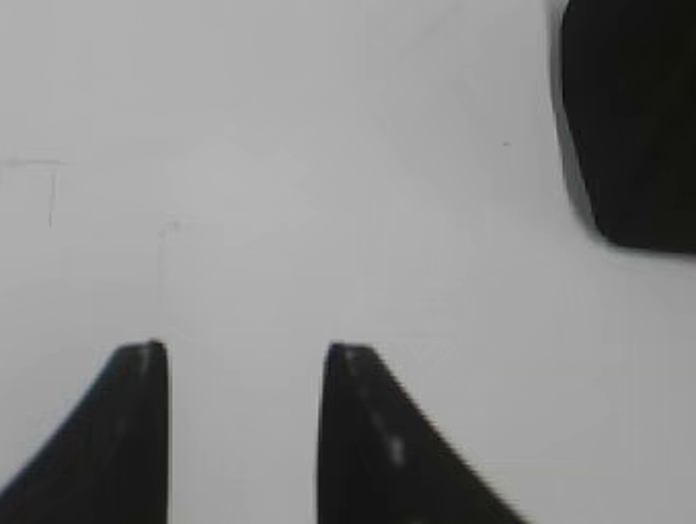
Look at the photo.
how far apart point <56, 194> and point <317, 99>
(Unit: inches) Between point <56, 194> and point <317, 99>, the distance is 4.7 inches.
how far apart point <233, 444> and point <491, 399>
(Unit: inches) Between point <233, 444> and point <491, 399>, the distance is 3.6 inches.
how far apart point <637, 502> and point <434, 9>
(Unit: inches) Between point <637, 502> and point <434, 9>, the distance is 9.5 inches.
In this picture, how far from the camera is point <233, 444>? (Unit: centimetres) Point <233, 444> sits 33.9 centimetres from the camera.
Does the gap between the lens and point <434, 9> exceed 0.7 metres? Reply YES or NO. NO.
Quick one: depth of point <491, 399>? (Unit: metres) From the viewpoint of this photo, point <491, 399> is 0.361 metres away.
